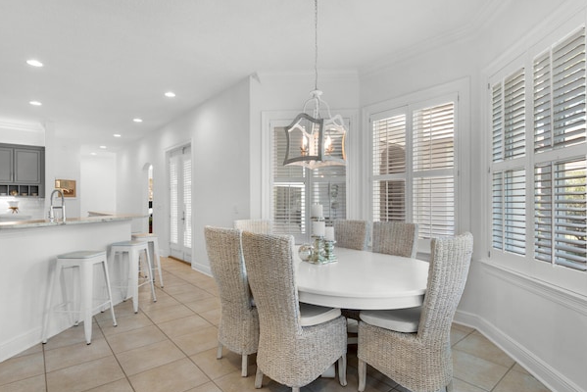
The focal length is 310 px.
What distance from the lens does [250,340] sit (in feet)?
7.09

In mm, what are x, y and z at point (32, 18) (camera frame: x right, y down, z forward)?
(-2315, -1581, 2865)

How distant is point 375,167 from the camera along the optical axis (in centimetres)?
383

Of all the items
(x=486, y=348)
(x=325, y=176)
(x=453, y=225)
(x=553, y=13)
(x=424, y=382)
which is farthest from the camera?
(x=325, y=176)

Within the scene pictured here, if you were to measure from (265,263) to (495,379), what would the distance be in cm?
179

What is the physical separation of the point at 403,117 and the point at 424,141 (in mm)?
401

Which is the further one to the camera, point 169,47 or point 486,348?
point 169,47

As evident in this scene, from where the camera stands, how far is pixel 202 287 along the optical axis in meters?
4.37

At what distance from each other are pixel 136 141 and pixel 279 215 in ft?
19.4

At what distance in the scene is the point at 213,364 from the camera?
236 centimetres

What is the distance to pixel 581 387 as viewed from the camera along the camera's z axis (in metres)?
1.77

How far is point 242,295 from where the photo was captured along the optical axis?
2.14 meters

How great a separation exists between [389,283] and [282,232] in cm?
238

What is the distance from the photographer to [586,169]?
181 cm

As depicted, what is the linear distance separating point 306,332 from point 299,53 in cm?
299

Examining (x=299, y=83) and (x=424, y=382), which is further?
(x=299, y=83)

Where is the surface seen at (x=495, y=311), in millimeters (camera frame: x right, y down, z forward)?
(1758, 1002, 2682)

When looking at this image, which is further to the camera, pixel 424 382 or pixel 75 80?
pixel 75 80

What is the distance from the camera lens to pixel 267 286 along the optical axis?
1.80 meters

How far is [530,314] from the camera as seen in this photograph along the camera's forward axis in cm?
223

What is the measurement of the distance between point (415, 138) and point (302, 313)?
2419 millimetres

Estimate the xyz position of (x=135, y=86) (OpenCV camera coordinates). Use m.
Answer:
(-2.24, -1.55, 4.54)

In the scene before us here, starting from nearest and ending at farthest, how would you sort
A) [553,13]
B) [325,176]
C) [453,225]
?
[553,13] < [453,225] < [325,176]
